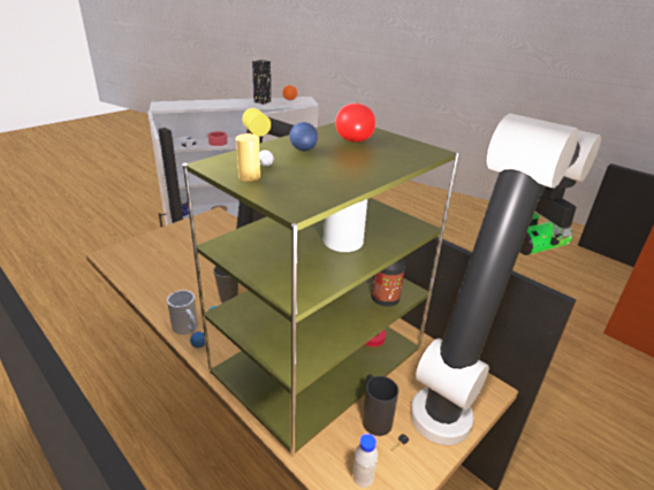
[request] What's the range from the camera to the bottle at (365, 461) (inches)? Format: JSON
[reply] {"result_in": 34.5}
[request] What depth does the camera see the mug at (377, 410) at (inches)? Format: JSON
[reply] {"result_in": 38.4}
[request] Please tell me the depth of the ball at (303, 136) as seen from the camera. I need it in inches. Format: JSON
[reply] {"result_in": 35.2}
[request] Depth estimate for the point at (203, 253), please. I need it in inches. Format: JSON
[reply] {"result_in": 36.7}
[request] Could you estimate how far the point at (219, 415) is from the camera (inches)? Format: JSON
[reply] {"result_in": 69.3}
